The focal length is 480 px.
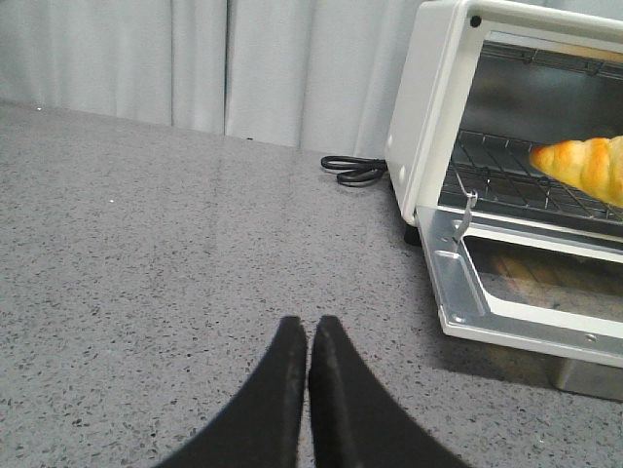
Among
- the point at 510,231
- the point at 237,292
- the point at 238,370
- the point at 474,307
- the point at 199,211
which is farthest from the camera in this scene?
the point at 199,211

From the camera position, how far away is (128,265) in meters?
0.328

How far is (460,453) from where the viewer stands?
226mm

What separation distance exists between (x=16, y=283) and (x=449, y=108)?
316mm

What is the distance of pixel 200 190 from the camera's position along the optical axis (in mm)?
469

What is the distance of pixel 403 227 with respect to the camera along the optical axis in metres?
0.463

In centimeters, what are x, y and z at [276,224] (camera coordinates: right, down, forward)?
(-3.1, 0.9, 42.4)

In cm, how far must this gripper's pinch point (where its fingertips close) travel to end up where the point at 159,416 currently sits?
13.7

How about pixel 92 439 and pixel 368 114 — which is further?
pixel 368 114

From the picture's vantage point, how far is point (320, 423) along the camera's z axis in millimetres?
86

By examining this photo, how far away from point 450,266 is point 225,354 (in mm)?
156

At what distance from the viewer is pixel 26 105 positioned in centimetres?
64.4

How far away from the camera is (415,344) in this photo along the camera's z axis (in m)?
0.296

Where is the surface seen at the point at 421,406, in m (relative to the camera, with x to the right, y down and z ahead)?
(0.056, 0.099, 0.249)

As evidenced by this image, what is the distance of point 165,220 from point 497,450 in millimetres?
289

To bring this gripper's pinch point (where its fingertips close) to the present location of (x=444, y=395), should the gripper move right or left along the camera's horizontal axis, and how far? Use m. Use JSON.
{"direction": "right", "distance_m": 0.071}

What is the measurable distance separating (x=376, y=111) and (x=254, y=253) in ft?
1.136

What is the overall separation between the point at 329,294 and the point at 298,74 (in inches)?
15.20

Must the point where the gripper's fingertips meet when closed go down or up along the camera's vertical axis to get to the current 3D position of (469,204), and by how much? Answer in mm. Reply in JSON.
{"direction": "up", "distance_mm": 40}

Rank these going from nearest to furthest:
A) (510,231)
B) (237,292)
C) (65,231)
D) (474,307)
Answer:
(474,307) → (237,292) → (65,231) → (510,231)

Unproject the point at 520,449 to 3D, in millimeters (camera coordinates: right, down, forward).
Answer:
(100, 113, 233)

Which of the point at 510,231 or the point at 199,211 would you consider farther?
the point at 199,211

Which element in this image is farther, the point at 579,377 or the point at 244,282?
the point at 244,282

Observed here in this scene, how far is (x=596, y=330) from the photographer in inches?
10.96

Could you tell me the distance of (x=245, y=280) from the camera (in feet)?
1.095

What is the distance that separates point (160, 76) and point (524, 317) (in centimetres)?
54.1

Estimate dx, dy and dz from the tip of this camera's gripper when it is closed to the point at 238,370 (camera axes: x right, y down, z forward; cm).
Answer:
(-3.8, 4.9, 13.7)
